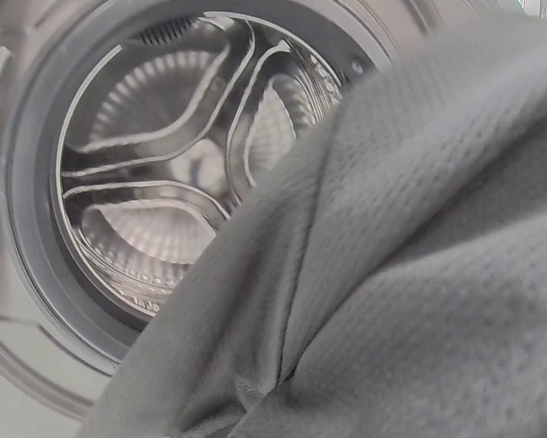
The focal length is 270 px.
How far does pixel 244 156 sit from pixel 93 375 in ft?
1.268

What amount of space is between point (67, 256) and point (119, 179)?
0.256 m

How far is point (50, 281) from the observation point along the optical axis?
0.149m

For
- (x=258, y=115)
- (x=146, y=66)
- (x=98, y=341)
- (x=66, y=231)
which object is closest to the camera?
(x=98, y=341)

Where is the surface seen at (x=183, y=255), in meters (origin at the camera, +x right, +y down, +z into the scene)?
(-0.163, 0.064, 0.479)

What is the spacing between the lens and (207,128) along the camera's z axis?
428mm

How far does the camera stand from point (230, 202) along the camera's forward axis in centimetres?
48.7

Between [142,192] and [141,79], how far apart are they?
179mm

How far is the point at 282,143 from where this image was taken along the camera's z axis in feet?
1.632

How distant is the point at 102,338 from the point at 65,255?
70 mm

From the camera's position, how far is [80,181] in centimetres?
39.0

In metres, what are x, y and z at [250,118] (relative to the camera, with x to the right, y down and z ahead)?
(-0.040, -0.172, 0.460)

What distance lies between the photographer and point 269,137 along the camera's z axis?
19.13 inches

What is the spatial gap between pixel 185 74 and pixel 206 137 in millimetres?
111

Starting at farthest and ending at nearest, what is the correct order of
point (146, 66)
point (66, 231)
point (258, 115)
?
1. point (258, 115)
2. point (146, 66)
3. point (66, 231)

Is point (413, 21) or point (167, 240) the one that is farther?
point (167, 240)

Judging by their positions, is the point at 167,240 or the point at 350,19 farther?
the point at 167,240

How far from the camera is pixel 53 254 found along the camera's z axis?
0.159 meters

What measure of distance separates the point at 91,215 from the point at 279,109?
36.9cm

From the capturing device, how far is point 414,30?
198 millimetres

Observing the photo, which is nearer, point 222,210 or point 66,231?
point 66,231

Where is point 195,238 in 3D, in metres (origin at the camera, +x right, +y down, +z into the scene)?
(-0.140, 0.034, 0.484)

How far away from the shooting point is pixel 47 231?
6.04 inches
